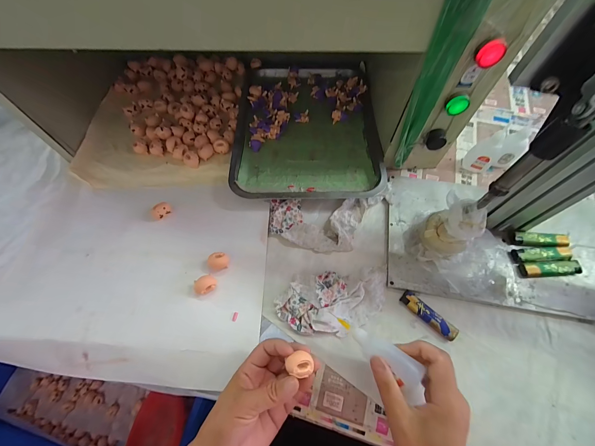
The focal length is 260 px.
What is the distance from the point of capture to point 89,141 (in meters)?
0.476

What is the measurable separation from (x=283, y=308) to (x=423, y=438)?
20.2cm

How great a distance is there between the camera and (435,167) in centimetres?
47.8

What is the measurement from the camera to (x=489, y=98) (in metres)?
0.562

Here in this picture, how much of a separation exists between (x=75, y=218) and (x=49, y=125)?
0.497 ft

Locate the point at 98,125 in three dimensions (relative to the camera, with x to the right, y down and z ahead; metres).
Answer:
(-0.376, -0.185, 0.490)

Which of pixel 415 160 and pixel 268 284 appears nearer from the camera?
pixel 268 284

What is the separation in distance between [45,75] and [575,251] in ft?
2.787

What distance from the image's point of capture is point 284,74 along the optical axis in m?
0.575

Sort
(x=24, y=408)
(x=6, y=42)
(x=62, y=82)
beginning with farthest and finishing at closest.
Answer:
(x=24, y=408)
(x=62, y=82)
(x=6, y=42)

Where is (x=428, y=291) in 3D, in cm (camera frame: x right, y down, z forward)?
(18.5, 9.7, 36.6)

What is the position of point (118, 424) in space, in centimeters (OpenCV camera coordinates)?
(-51.1, 57.3, 73.8)

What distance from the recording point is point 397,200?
440mm

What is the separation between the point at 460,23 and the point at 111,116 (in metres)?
0.578

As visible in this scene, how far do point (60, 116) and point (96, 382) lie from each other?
774 millimetres

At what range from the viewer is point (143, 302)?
382mm

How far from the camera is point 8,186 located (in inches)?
16.87

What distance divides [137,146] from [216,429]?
44.9cm

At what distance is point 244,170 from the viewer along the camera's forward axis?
18.19 inches

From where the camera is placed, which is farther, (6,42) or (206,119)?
(206,119)

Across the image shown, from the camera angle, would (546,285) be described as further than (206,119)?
No

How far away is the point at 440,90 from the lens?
33.6cm

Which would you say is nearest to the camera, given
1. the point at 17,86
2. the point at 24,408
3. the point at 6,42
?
the point at 6,42
